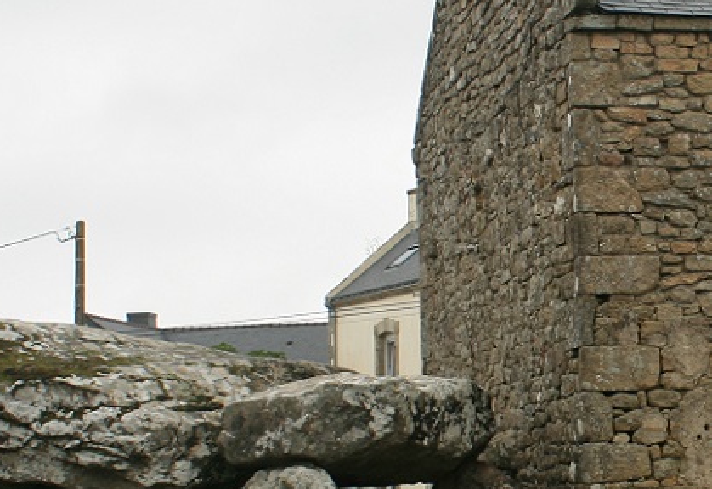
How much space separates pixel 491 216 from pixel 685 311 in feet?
8.82

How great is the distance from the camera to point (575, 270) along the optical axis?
10.4 metres

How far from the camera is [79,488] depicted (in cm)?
955

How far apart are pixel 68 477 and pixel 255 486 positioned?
3.58 feet

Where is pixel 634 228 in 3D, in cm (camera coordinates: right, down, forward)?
(185, -11, 1046)

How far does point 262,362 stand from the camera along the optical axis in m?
11.0

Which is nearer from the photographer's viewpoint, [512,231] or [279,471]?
[279,471]

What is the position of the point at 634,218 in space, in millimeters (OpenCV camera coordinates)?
(1853, -177, 10475)

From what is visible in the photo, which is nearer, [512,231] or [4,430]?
[4,430]

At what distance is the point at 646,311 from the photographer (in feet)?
34.0

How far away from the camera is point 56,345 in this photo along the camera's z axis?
1011 cm

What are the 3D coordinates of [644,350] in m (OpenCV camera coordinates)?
(1.90, 0.70, 10.33)

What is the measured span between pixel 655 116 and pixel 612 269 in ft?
3.62

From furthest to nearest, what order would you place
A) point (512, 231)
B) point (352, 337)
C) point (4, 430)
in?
point (352, 337)
point (512, 231)
point (4, 430)

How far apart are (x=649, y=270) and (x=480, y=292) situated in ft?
9.66

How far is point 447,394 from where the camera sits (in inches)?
402

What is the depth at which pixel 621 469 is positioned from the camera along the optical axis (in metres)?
10.2

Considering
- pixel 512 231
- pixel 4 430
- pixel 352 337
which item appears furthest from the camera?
pixel 352 337

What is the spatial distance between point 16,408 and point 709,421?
14.5 feet

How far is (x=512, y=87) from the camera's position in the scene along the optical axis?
1217cm

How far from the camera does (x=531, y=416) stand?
11.6m

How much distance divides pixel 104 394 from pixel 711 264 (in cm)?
404

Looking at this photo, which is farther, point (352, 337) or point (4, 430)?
point (352, 337)
